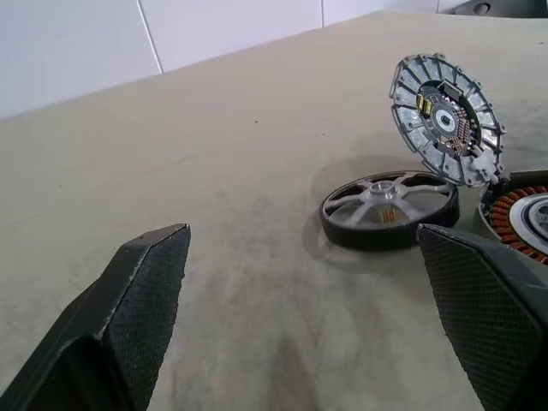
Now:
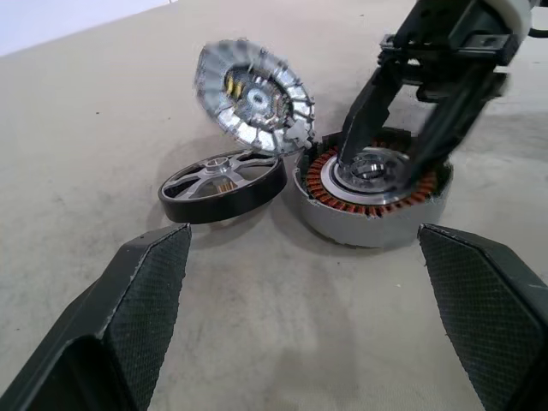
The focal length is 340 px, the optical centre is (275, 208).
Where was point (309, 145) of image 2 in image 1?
[496, 180]
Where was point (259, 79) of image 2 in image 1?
[447, 99]
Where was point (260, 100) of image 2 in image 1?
[447, 122]
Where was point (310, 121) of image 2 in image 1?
[497, 152]
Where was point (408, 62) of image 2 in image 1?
out of view
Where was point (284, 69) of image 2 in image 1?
[475, 92]
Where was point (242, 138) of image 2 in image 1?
[430, 161]
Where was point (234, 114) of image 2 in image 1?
[422, 134]
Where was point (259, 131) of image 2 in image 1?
[445, 156]
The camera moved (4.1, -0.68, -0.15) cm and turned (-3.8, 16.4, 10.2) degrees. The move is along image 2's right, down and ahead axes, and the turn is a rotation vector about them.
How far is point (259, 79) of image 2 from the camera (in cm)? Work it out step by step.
Same point in image 1: (447, 99)
Lens distortion: small
Corrected for the turn = (447, 99) rotated by (3.8, -16.4, -10.2) degrees = (319, 65)
Shift in x = 319 − 259 = 60 px
Pixels from centre = 319 − 275 = 44 px
Depth = (focal length × move right − pixels from centre × move ahead) / shift = (340 × 4.1 − 44 × (-0.15)) / 60 = (1394 − (-6.6)) / 60 = 1400.6 / 60 = 23.3 cm
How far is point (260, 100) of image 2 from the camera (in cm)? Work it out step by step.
Same point in image 1: (447, 122)
Lens distortion: small
Corrected for the turn = (447, 122) rotated by (3.8, -16.4, -10.2) degrees = (322, 87)
Shift in x = 322 − 260 = 62 px
Pixels from centre = 322 − 275 = 47 px
Depth = (focal length × move right − pixels from centre × move ahead) / shift = (340 × 4.1 − 47 × (-0.15)) / 62 = (1394 − (-7.05)) / 62 = 1401.05 / 62 = 22.6 cm
